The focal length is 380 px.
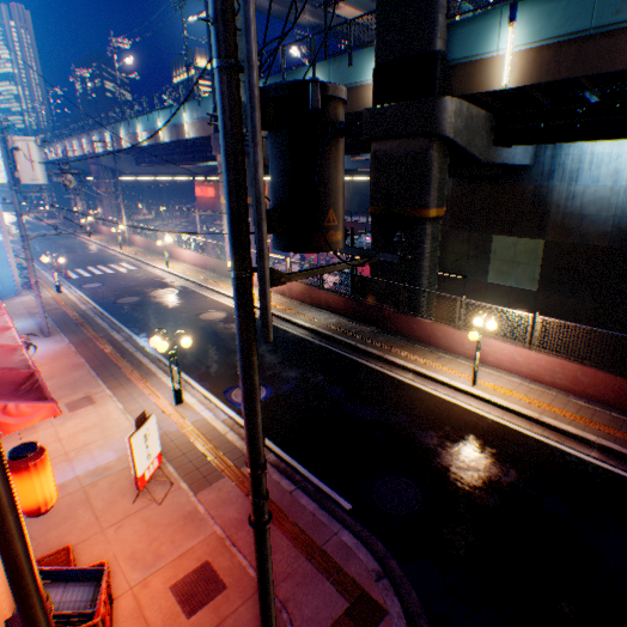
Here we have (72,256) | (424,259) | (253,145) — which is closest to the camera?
(253,145)

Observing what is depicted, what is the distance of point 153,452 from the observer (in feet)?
27.2

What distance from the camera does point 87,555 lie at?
286 inches

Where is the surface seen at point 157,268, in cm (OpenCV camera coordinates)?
(-1168, -348, 2965)

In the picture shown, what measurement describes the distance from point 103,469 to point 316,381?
20.7 ft

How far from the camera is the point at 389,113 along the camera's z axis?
50.2ft

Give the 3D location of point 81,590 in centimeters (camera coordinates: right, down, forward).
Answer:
(-329, 394, 596)

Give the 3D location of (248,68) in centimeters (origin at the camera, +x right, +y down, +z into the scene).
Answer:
(-54, -207, 317)

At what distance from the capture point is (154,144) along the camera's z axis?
35240mm

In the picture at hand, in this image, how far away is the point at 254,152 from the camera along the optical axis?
11.1 feet

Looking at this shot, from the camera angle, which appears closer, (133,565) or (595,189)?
(133,565)

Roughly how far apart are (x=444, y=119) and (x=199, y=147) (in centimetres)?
2869

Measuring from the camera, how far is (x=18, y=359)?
6878 millimetres

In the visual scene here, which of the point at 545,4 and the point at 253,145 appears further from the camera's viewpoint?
the point at 545,4

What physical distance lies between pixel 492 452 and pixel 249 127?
942 cm

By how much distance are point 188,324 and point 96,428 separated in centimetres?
806

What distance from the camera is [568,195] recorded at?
1912 centimetres

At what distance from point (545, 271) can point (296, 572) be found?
2080cm

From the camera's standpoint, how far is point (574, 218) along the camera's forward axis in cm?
1918

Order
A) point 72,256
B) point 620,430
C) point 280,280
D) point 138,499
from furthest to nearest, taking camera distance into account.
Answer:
1. point 72,256
2. point 620,430
3. point 138,499
4. point 280,280

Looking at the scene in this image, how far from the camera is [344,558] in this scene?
22.6ft

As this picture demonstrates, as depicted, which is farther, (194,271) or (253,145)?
(194,271)

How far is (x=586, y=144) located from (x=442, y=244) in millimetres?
9769
